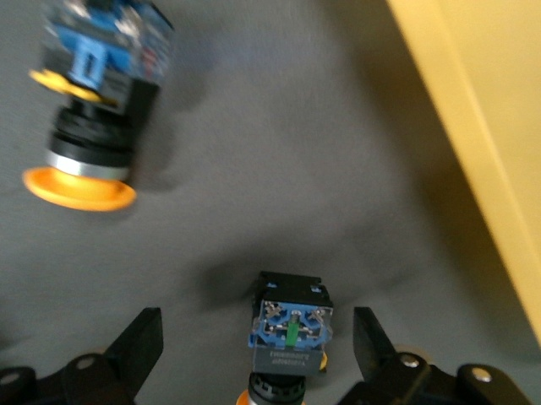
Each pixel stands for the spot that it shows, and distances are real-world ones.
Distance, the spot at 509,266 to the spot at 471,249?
0.029 m or so.
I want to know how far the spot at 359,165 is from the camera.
The camera is 0.163 m from the spot at 359,165.
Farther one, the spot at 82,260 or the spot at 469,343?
That's the spot at 469,343.
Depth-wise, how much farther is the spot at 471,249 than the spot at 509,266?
Around 0.029 m deeper.
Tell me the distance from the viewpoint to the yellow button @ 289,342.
0.149 m or so.
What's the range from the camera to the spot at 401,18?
Roughly 0.122 m.
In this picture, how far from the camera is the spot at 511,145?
0.165 m.
